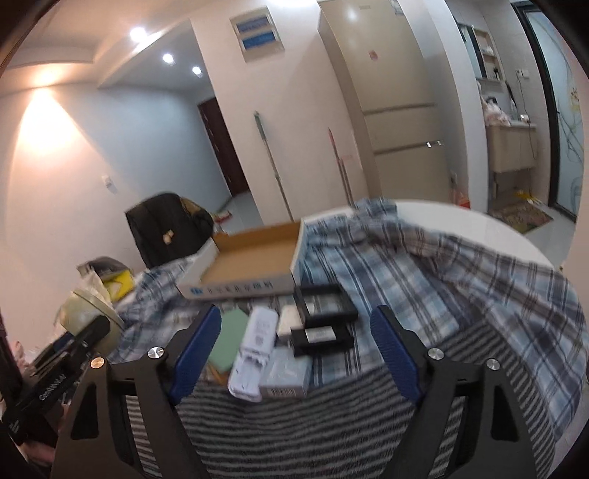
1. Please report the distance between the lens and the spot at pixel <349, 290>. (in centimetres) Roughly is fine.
31 centimetres.
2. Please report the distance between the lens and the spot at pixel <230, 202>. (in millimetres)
4263 millimetres.
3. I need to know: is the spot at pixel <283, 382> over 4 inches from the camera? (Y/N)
Y.
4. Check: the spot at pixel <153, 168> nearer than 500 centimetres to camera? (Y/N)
Y.
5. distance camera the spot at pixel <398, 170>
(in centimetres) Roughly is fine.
123 centimetres.
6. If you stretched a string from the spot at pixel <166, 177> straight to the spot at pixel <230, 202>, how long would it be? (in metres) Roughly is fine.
1.78 metres.
